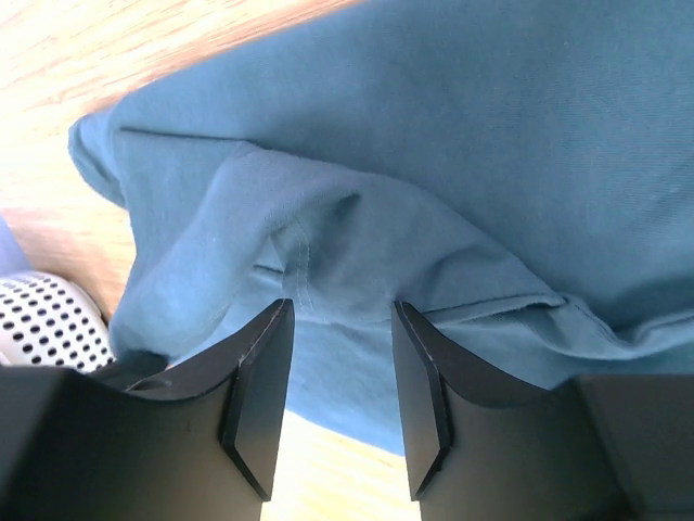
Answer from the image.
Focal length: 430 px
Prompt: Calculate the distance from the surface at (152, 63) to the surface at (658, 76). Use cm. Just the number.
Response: 20.5

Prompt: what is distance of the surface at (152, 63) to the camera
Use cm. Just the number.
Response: 20.4

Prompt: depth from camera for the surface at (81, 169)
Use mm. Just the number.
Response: 235

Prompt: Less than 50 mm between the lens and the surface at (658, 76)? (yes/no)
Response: no

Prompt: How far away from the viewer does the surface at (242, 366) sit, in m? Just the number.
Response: 0.086

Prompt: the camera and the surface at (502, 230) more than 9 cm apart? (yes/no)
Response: yes

